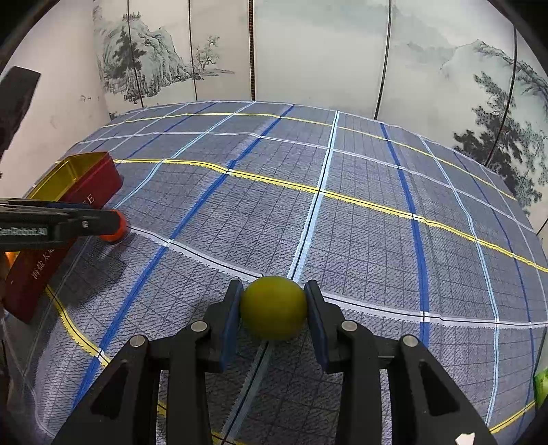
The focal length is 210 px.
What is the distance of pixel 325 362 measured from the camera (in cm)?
6.3

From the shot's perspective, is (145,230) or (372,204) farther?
(372,204)

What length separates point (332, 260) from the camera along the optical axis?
151 mm

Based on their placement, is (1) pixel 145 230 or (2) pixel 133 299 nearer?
(2) pixel 133 299

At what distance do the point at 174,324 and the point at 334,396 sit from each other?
10.7 cm

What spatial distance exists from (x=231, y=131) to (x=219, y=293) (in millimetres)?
277

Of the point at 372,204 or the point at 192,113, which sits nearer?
the point at 372,204

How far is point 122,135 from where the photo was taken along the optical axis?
1.231ft

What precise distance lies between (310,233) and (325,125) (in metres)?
0.267

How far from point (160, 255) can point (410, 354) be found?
0.566 ft

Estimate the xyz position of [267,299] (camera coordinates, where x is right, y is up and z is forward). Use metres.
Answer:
(-0.002, -0.032, 0.096)

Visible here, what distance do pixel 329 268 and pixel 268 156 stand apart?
0.167 metres

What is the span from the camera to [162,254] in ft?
0.502

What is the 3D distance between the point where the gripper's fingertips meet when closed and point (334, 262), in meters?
0.052

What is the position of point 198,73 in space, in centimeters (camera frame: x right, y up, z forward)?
(-39.5, 84.8, 84.3)

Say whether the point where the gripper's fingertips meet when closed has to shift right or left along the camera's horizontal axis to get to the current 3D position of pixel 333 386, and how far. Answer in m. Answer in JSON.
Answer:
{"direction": "right", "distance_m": 0.034}

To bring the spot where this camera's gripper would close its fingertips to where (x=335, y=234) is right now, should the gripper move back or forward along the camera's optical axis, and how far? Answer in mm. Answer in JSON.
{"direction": "forward", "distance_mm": 38}

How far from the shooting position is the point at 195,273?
143 mm

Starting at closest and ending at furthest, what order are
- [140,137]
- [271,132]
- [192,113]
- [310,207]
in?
[310,207] → [271,132] → [140,137] → [192,113]

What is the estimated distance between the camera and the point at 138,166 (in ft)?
0.830

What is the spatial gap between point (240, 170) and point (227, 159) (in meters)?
0.035

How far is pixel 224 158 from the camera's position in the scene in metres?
0.250

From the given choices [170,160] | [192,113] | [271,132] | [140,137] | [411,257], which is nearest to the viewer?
[411,257]

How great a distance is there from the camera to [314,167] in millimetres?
235

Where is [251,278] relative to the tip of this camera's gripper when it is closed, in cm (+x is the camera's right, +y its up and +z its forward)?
(-1.5, 0.4, 1.2)

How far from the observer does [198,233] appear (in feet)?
0.549

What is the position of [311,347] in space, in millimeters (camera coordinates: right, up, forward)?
(23, -68, 110)
